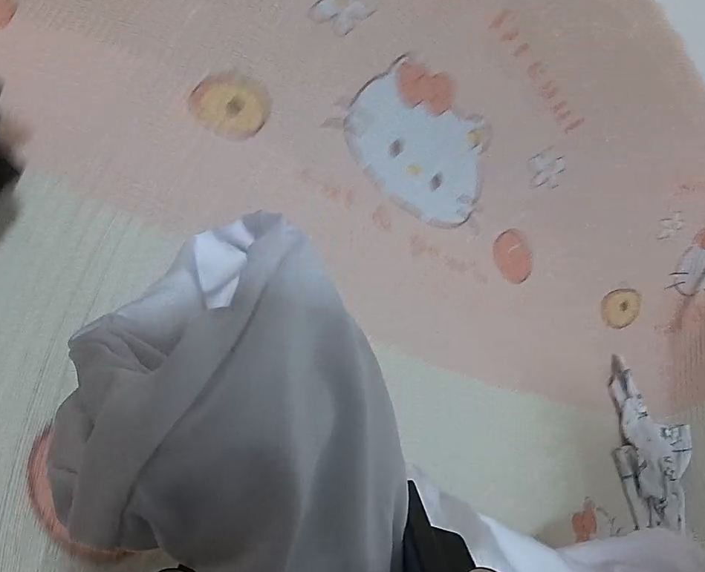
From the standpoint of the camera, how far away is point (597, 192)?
540mm

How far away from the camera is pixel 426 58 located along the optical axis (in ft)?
1.389

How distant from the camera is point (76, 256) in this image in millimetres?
211

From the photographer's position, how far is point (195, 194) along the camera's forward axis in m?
0.296

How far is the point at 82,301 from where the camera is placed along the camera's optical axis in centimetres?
19.6

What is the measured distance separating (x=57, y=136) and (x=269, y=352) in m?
0.269

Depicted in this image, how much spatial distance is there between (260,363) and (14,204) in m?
0.211

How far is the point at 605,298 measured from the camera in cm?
58.8

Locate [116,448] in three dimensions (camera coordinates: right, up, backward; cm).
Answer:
(-5.0, -3.3, -8.2)

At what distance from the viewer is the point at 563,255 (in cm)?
56.2

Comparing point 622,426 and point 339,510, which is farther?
point 622,426

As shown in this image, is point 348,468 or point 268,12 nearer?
point 348,468

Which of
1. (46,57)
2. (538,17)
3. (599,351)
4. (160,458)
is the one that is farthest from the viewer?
(599,351)

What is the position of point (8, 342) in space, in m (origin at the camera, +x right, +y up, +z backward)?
(-0.151, -0.018, -0.159)

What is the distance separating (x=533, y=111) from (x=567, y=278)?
0.741 feet

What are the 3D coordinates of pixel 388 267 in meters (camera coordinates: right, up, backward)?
(0.029, 0.016, -0.379)

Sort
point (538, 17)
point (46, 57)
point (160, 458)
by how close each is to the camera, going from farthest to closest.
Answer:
1. point (538, 17)
2. point (46, 57)
3. point (160, 458)

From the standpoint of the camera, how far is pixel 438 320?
378mm

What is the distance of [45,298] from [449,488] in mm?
254

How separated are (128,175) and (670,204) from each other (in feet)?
2.231

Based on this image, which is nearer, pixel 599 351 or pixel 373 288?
pixel 373 288

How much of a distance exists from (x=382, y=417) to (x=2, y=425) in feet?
0.497

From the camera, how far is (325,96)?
1.345 ft
